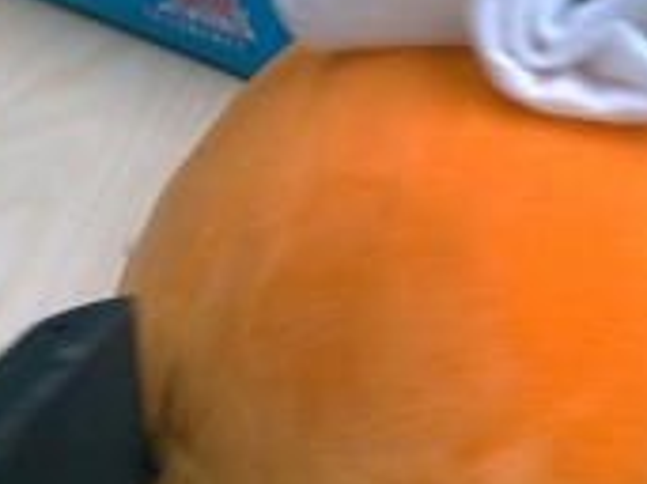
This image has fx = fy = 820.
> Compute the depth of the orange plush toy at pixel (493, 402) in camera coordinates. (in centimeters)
7.4cm
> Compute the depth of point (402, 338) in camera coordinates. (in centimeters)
7.8cm
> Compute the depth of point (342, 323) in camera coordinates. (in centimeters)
8.1cm
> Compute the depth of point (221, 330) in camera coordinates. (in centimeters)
8.9cm
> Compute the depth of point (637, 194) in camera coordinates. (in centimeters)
9.3cm
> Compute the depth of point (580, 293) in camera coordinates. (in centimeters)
8.6cm
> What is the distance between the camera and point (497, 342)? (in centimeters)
7.6cm
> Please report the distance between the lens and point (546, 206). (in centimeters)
9.1cm
